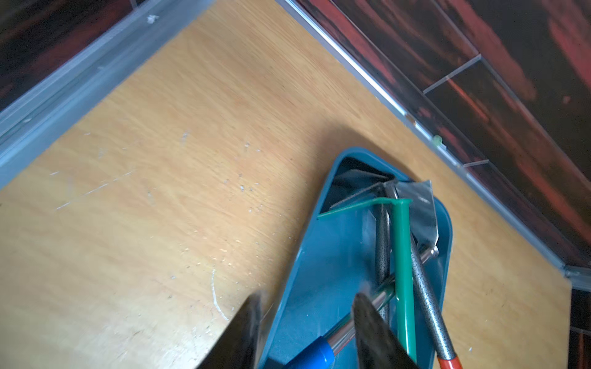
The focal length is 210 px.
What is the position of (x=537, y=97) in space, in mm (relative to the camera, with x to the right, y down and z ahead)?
(368, -130, 321)

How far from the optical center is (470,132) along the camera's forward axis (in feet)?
1.43

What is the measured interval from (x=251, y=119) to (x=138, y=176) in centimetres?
17.3

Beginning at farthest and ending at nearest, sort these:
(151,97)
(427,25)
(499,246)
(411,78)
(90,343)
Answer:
(499,246)
(411,78)
(427,25)
(151,97)
(90,343)

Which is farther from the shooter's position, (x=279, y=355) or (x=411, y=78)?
(x=411, y=78)

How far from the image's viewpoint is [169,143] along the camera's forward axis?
0.944 feet

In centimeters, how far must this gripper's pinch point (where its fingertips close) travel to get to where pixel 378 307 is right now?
23.6

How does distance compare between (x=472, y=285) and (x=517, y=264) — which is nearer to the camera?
(x=472, y=285)

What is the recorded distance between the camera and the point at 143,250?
25.8 centimetres

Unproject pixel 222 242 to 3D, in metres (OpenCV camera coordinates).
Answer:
(-0.110, 0.074, 0.291)

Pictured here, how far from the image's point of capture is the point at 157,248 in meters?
0.26

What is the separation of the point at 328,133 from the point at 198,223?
261 millimetres

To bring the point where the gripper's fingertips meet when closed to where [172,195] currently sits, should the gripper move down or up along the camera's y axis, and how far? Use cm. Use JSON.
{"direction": "up", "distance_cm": 3.8}

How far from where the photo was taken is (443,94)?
40.0cm

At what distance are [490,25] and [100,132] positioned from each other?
537 mm

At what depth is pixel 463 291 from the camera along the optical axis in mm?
451

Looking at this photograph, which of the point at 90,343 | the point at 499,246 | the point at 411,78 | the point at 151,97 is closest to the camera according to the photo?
the point at 90,343

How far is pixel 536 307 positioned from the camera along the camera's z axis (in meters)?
0.54

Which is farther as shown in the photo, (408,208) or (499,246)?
(499,246)

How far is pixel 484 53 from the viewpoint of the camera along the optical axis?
1.030 feet

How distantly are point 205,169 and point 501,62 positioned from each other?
0.47 m

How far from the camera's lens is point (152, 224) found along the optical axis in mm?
265

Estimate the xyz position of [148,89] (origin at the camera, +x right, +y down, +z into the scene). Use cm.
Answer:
(-21.5, -12.7, 29.0)

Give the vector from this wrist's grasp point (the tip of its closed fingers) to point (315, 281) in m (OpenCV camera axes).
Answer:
(0.024, 0.091, 0.231)

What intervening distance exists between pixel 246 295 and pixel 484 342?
53.5 cm

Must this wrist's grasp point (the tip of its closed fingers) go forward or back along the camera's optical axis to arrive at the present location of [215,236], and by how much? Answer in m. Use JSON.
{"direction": "forward", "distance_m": 0.193}

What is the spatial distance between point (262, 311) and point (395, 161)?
366mm
